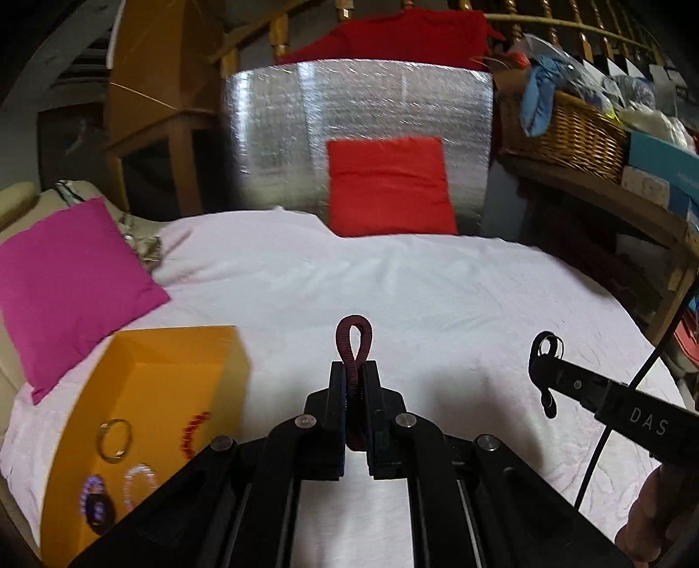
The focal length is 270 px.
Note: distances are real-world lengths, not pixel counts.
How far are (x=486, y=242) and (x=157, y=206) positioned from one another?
1.093m

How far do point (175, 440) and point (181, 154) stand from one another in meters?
0.856

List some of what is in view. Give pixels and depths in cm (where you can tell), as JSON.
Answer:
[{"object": "pink cushion", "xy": [65, 279]}, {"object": "bed", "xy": [393, 279], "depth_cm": 46.3}, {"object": "wooden shelf", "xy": [612, 192]}, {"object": "red cushion", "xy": [388, 186], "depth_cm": 77.0}, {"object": "dark red loop bracelet", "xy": [354, 344]}]

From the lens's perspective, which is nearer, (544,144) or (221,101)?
(544,144)

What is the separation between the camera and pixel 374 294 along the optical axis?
1.395 ft

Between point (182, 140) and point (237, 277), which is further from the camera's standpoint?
point (182, 140)

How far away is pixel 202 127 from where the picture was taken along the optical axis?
708 millimetres

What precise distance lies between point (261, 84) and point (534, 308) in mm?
1061

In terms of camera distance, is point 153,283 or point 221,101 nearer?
point 153,283

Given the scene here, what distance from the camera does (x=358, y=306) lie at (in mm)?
400

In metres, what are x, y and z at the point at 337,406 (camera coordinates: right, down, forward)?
(-0.004, 0.037, 0.087)

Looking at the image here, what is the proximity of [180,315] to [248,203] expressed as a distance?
710mm

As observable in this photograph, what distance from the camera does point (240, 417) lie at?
24.1cm

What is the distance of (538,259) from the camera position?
0.544m

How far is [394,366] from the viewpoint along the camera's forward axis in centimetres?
29.6

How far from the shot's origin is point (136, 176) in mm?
682

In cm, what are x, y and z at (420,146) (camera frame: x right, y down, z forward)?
(24.7, -53.2, 79.5)

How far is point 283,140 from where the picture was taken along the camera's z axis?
32.99 inches
